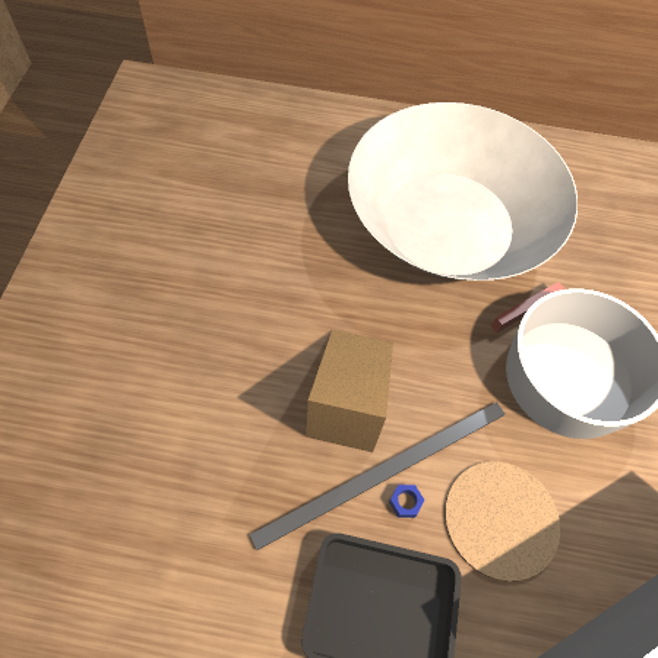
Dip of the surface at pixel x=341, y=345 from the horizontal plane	39°
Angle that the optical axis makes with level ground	62°
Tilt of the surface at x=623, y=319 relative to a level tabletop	84°
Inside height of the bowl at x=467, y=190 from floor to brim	66 millimeters
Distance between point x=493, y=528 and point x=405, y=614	105 millimeters
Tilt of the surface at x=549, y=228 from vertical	35°
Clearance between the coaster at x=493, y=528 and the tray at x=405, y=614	14 millimeters
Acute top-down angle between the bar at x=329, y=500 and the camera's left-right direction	28°
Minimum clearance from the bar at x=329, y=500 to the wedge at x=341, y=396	14 millimeters
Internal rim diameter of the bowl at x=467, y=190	237 millimeters
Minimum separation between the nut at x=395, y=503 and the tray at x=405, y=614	28 millimeters
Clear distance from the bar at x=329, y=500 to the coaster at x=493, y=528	26 millimeters
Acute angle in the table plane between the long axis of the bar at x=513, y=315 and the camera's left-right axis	32°
